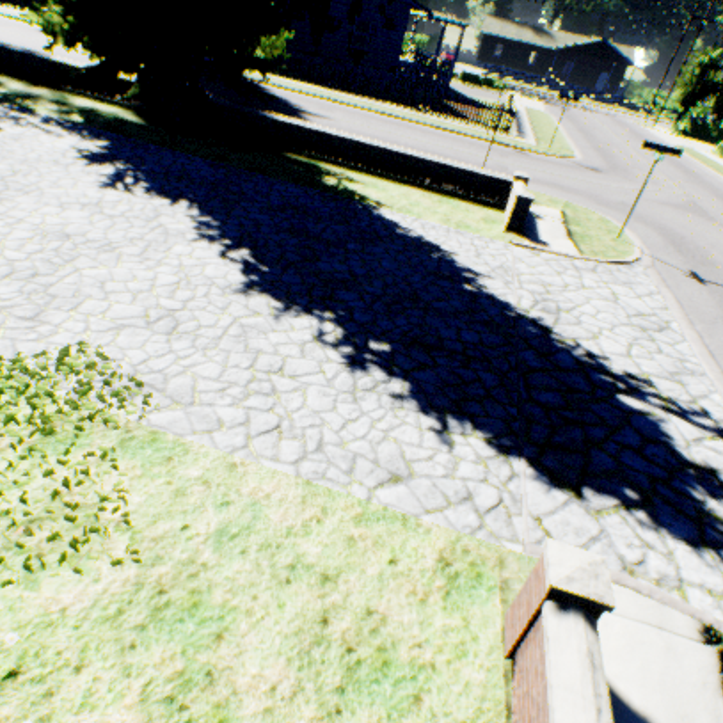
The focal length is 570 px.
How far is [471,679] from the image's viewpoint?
4248mm

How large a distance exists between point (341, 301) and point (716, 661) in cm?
653

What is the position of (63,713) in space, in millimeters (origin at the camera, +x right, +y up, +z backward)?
(-1866, -2195, -3366)

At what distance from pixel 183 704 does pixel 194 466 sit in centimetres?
224

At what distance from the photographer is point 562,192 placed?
20693 mm

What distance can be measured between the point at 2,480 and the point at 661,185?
96.0ft

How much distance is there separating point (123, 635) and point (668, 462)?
6511 mm

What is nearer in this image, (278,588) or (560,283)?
(278,588)

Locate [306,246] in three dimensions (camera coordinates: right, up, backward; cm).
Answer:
(-109, 222, -1101)

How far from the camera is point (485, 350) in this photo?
8937 mm

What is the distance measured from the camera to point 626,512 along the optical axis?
20.6 feet

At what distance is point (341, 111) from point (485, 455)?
75.9ft

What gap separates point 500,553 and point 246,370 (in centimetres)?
360

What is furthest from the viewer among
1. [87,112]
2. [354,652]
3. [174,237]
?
[87,112]

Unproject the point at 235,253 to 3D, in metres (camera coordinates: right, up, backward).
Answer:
(-2.24, 1.90, -9.96)

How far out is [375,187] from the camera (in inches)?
626

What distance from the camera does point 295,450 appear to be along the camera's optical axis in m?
5.95

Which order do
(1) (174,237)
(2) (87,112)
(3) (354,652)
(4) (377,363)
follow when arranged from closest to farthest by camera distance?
(3) (354,652) < (4) (377,363) < (1) (174,237) < (2) (87,112)

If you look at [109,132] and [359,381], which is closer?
[359,381]

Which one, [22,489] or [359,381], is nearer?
[22,489]

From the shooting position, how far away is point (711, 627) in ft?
16.8

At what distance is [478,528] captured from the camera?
221 inches

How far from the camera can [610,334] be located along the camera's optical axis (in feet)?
34.2
